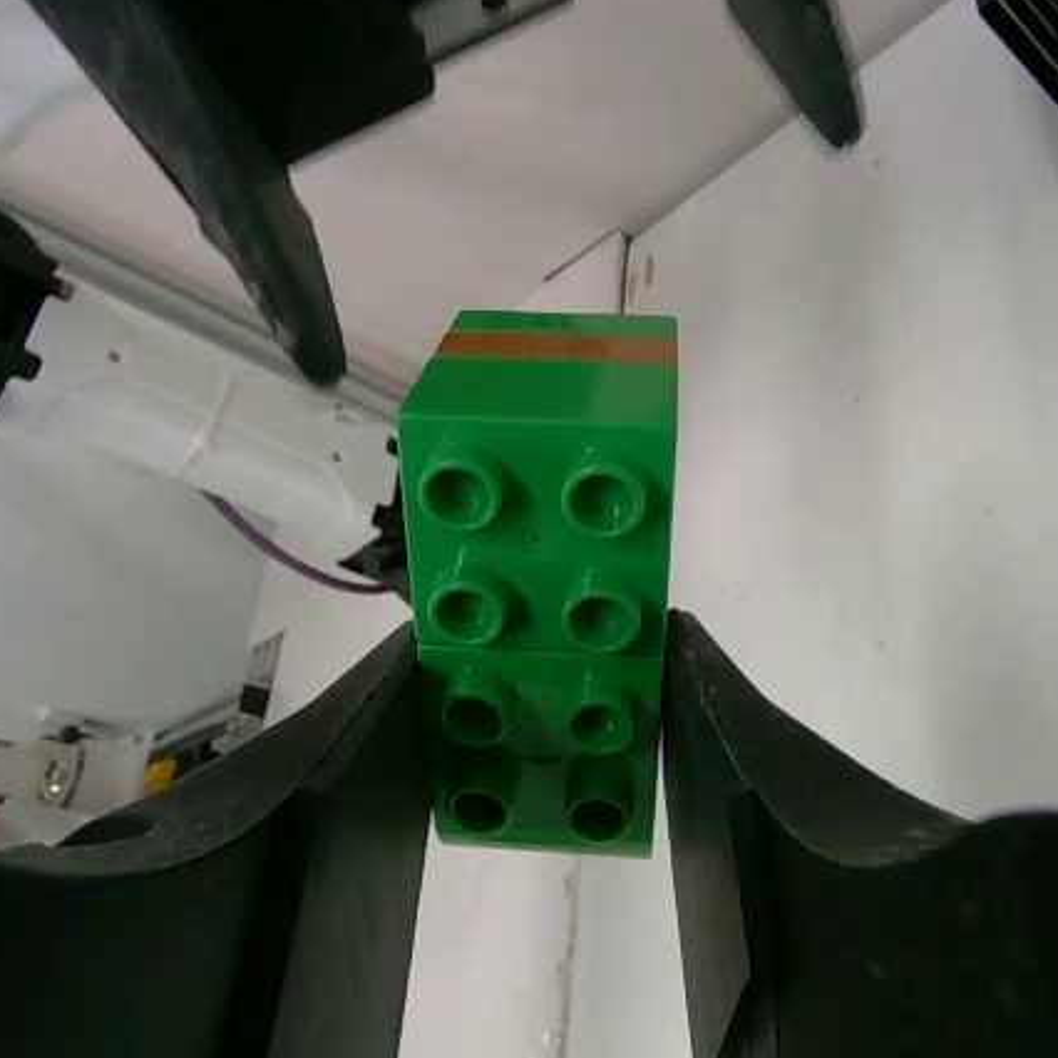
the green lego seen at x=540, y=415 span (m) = 0.073
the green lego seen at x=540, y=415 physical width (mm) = 30
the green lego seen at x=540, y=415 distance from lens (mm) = 111
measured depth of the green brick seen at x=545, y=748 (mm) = 128
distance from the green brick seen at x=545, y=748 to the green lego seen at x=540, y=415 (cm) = 4.5
